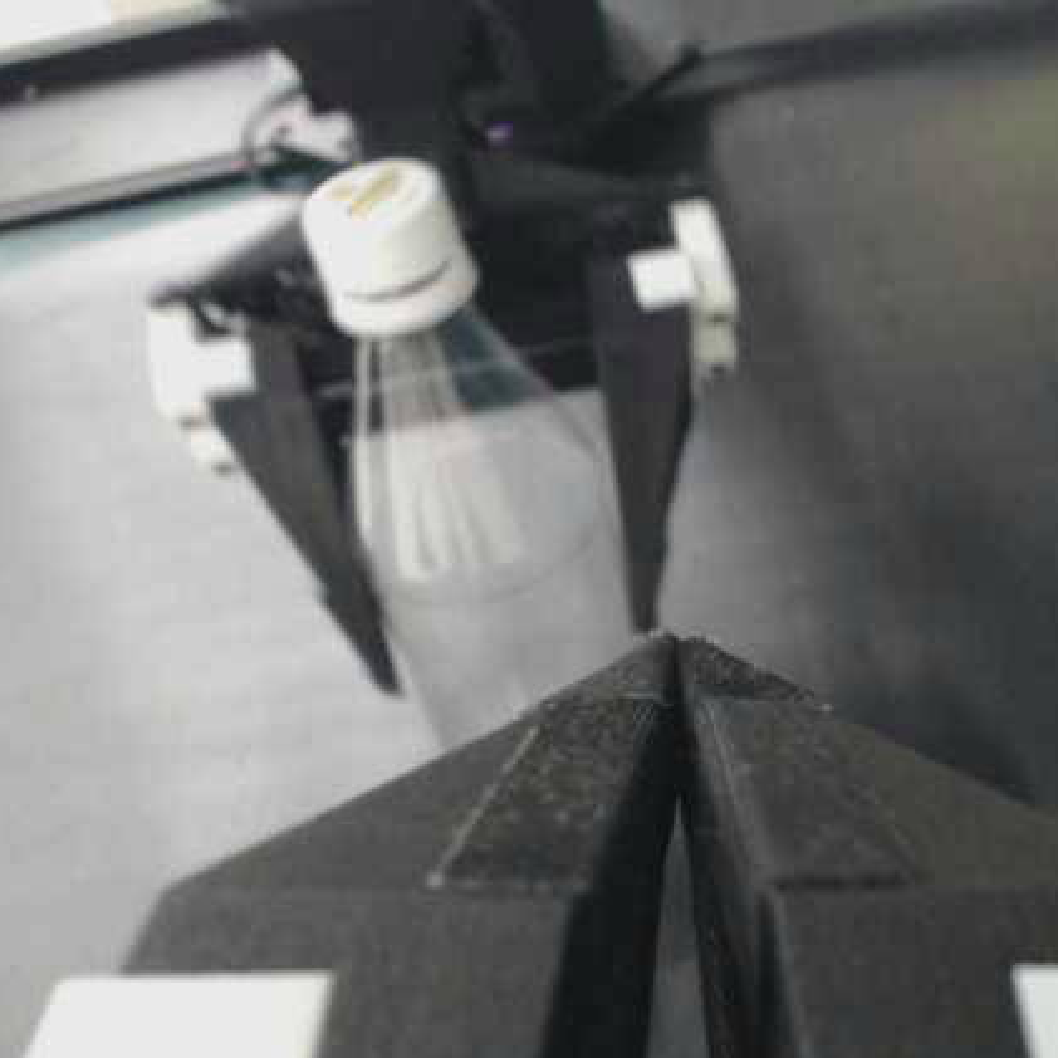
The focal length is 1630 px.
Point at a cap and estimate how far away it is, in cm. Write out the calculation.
Pixel: (385, 245)
Opposite edges: (320, 272), (455, 226)
Size in pixels = sqrt((455 - 320)^2 + (272 - 226)^2) = 143 px
Actual size ≈ 3.1 cm
Depth = focal length * actual size / size in pixels = 1630 * 3.1 / 143 = 35.3 cm
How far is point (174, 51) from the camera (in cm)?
86.5
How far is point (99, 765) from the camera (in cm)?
51.8
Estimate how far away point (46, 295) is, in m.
0.721
